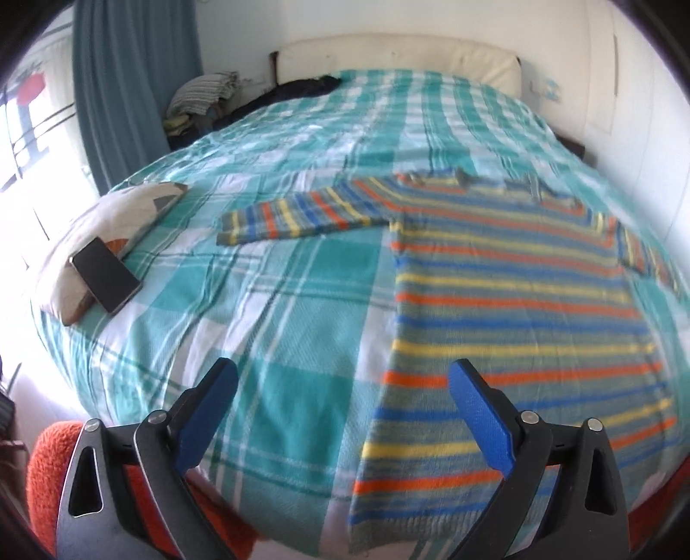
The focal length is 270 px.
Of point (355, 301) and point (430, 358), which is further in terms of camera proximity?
point (355, 301)

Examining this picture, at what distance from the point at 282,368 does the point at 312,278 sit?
0.341ft

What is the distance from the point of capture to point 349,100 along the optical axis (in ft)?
3.780

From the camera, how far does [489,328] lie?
211 mm

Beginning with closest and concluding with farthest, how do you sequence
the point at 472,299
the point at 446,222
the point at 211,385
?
the point at 211,385 → the point at 472,299 → the point at 446,222

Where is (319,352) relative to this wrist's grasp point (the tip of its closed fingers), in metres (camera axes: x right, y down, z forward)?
(-0.018, 0.019, 0.086)

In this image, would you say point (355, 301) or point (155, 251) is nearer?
point (355, 301)

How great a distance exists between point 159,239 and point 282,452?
1.331ft

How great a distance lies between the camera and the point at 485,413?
0.243 ft

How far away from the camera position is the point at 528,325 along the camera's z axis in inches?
8.10

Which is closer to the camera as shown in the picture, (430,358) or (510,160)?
(430,358)

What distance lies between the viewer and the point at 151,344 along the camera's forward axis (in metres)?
0.227

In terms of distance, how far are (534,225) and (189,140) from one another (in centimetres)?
216.2

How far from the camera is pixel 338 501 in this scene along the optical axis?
0.474 feet

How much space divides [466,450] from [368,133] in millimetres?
775

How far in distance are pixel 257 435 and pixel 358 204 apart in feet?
1.042

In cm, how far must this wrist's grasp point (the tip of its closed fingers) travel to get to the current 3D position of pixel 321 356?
8.7

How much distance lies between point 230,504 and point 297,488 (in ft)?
0.195

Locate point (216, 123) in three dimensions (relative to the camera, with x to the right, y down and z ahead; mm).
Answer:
(-948, -1243, 1579)

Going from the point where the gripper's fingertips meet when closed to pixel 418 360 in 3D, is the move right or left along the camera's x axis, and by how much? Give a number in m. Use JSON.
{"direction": "right", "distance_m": 0.060}

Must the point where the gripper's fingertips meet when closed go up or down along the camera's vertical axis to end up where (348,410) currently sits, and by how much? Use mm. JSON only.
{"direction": "down", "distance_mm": 55}

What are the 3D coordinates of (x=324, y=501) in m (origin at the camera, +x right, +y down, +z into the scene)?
(-0.012, 0.153, 0.146)

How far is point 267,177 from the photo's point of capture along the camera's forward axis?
0.464m

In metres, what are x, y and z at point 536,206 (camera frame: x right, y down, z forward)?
(0.329, -0.137, 0.347)

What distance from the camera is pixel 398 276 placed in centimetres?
26.7

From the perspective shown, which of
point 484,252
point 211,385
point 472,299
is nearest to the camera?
point 211,385

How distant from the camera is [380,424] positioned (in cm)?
16.8
